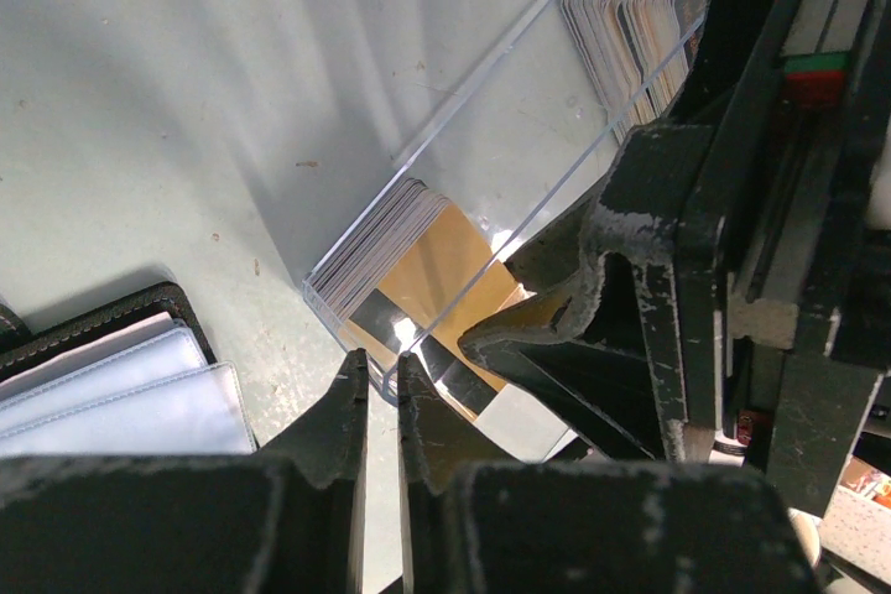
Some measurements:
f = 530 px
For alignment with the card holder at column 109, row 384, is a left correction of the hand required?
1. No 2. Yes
2
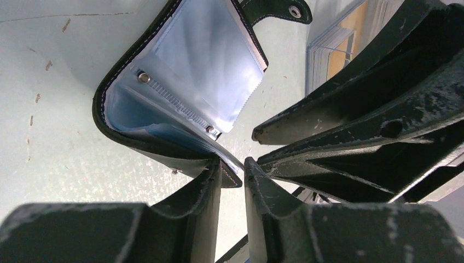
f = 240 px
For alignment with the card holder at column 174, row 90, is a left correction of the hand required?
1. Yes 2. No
1
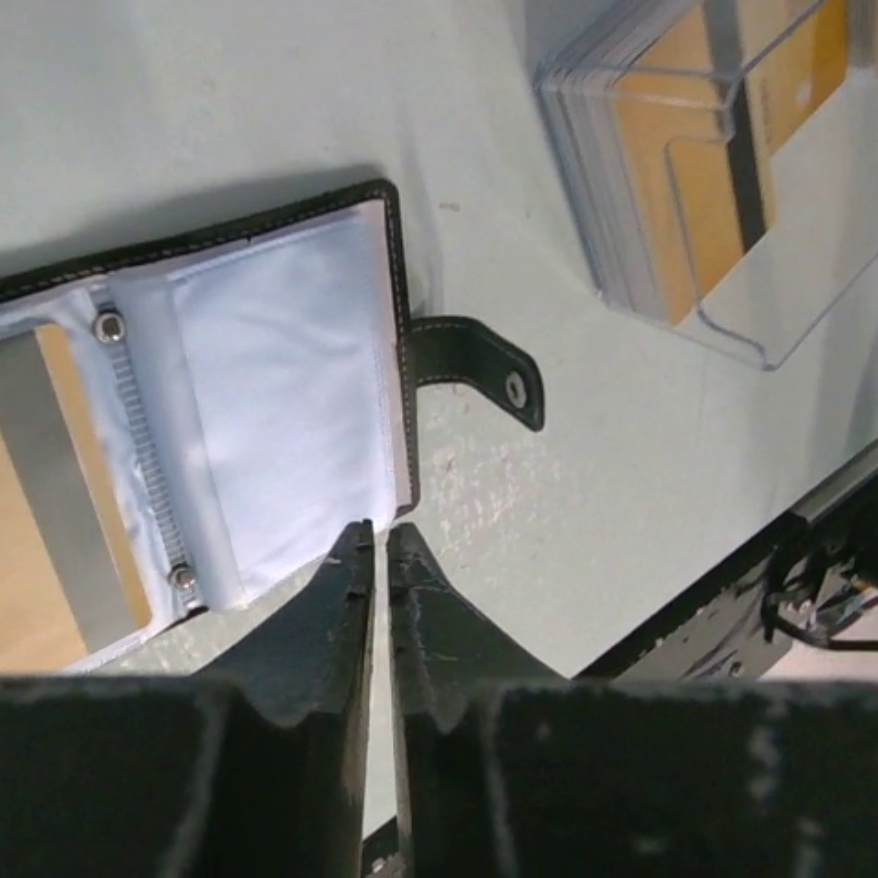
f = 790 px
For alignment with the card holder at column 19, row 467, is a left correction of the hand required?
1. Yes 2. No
1
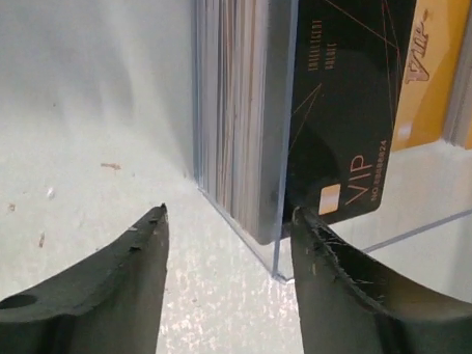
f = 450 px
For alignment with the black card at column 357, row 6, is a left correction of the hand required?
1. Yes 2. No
2
